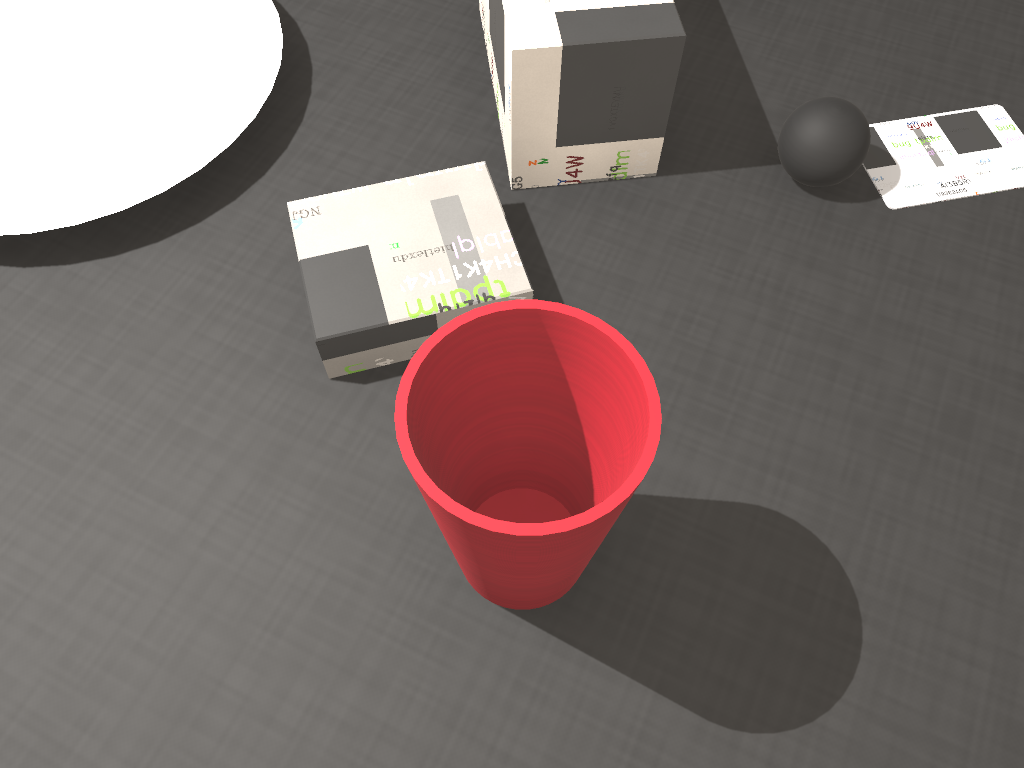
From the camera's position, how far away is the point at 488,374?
0.243 m

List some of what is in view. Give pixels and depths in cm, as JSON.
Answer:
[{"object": "card", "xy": [945, 156], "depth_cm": 39.7}]

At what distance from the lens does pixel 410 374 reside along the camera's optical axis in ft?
0.695

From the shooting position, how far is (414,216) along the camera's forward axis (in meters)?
0.339

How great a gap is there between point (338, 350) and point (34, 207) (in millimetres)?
164

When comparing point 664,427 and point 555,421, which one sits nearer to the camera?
point 555,421

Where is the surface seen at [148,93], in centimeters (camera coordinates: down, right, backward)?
(-14.7, -18.3, -41.2)

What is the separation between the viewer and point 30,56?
425 mm

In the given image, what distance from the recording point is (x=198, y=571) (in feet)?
0.964

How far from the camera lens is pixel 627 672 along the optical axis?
27.7 centimetres

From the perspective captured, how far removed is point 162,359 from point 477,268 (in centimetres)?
13.6

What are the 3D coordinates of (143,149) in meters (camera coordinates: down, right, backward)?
(-0.113, -0.177, -0.392)

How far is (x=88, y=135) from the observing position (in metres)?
0.397

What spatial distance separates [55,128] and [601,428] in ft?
1.063

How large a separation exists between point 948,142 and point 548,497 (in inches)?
10.84

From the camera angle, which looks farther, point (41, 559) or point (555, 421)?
point (41, 559)

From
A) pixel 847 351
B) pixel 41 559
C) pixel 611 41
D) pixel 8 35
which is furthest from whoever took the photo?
pixel 8 35

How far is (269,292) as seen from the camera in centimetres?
35.5
